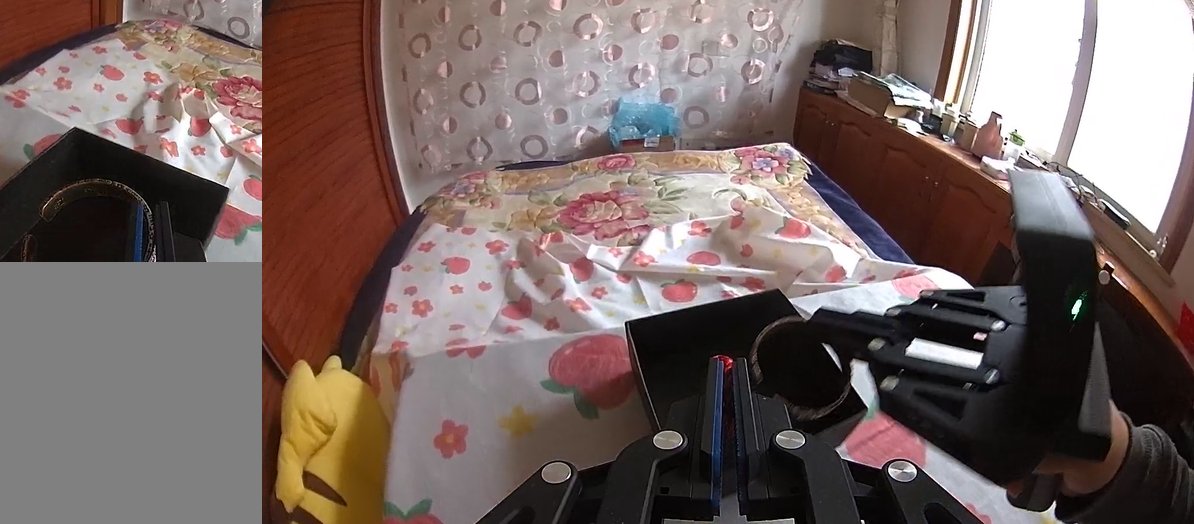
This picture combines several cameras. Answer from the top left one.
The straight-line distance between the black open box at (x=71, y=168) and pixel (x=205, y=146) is 0.534 m.
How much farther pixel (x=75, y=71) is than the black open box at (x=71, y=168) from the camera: 0.646 m.
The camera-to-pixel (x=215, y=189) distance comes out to 0.189 m.
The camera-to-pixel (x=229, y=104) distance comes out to 0.893 m.
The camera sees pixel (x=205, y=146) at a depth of 0.726 m.
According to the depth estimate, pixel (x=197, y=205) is 0.198 m from the camera.
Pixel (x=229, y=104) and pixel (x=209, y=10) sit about 1.267 m from each other.
